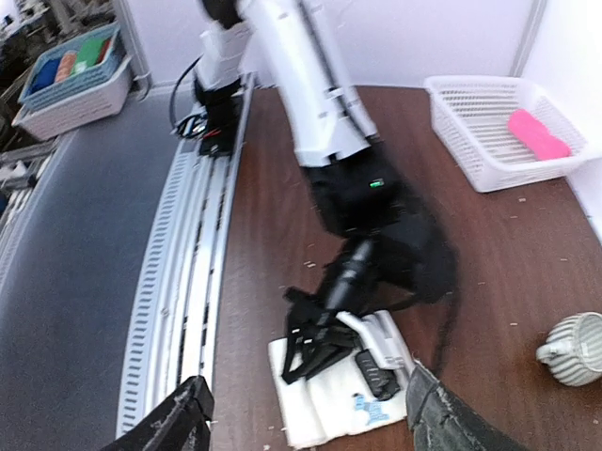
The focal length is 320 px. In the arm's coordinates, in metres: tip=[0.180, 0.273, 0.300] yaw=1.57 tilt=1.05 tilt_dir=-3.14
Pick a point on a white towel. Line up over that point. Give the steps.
White towel: at (324, 408)
Spot straight below the gripper: (310, 418)
Gap right in the picture: about 0.016 m
Gap up in the picture: about 0.012 m
Picture right, in the arm's axes = (cos(yaw), sin(yaw)) = (cos(1.57), sin(1.57)) = (0.001, 1.000)
Picture up, in the arm's axes = (-sin(yaw), cos(yaw)) = (-1.000, 0.001)
Move = gap right * picture right + gap up * picture up = 0.016 * (0.001, 1.000) + 0.012 * (-1.000, 0.001) = (-0.012, 0.016) m
New position = tip + move = (0.180, 0.273) + (-0.012, 0.016) = (0.168, 0.289) m
Distance to move = sqrt((-0.012)^2 + 0.016^2) = 0.02000 m
Lined up before the move (within 0.02 m)? 0.02000 >= 0.02, so no
